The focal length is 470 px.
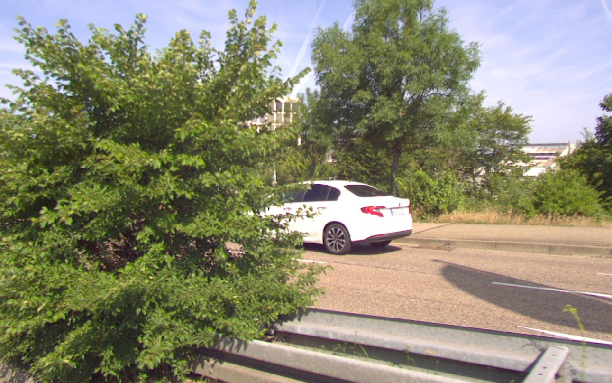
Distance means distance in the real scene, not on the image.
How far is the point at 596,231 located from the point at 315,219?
8887 millimetres

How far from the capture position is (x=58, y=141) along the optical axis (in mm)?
3488

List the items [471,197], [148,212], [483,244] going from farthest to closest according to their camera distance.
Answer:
[471,197] → [483,244] → [148,212]

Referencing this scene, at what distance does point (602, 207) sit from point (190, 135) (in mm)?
11700

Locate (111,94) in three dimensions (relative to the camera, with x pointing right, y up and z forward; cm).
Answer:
(-156, 76, 372)

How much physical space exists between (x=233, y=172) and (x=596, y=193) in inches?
465

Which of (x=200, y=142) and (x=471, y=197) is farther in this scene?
(x=471, y=197)

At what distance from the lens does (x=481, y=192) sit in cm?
1517

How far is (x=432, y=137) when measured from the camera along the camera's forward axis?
15.4m

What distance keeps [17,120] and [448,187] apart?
12.1m

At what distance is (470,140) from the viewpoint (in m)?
14.2

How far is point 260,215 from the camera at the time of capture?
3330 mm

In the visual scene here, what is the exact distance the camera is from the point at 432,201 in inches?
336

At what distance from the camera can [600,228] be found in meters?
11.1

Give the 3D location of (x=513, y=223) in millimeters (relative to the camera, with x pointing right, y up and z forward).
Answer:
(5510, -820, 12816)

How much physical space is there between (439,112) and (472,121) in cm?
147

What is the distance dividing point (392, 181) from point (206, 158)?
688cm

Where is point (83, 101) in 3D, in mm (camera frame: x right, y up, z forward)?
(-1506, 591, 3134)

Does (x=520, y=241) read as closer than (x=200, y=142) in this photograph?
No

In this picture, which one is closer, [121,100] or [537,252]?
[121,100]

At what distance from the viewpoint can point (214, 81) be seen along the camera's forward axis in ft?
11.8

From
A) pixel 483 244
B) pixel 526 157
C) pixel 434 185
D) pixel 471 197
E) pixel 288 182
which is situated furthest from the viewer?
pixel 526 157

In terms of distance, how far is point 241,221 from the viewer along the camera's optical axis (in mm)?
3895
